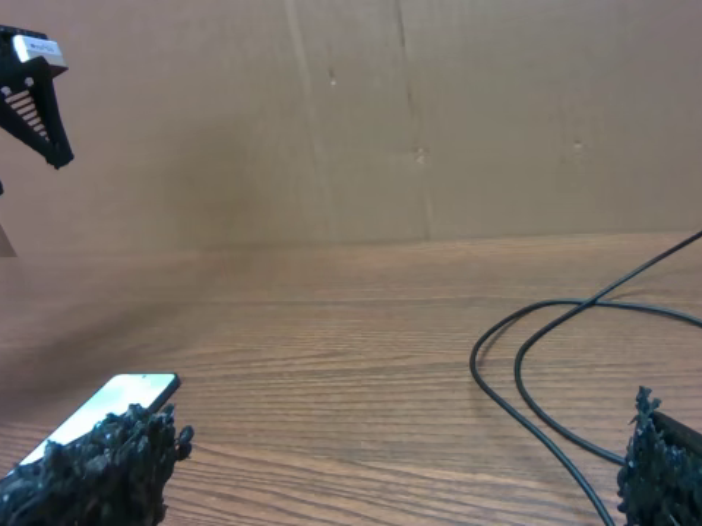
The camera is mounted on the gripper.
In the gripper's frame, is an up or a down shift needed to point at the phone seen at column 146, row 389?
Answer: down
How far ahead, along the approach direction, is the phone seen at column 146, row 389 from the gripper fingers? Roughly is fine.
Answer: about 27cm
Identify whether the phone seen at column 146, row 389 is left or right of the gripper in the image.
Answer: left
